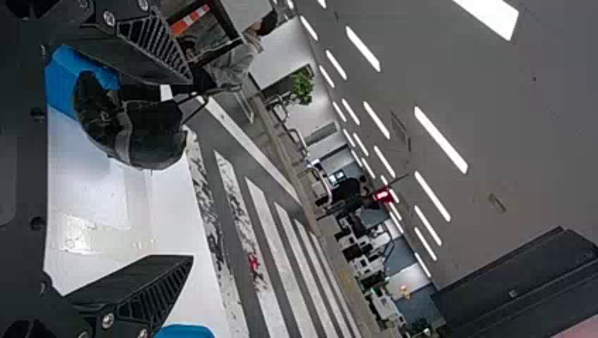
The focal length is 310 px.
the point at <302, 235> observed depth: 5.43 meters.
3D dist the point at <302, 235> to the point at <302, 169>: 2.80 meters.
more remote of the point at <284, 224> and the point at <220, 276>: The point at <284, 224>.
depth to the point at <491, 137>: 3.34 meters.
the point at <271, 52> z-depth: 7.35 meters.
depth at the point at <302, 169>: 7.98 meters.
